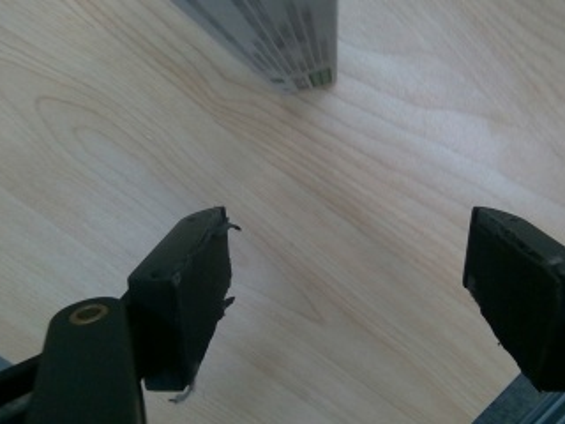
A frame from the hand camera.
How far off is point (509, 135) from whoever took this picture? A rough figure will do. 7 in.
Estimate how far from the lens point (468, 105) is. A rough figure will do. 7 in.
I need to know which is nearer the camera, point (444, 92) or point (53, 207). Point (444, 92).
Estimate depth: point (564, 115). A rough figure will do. 7 in.
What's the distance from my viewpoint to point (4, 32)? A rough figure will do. 7 in.
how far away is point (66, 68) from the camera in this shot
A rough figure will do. 7 in.
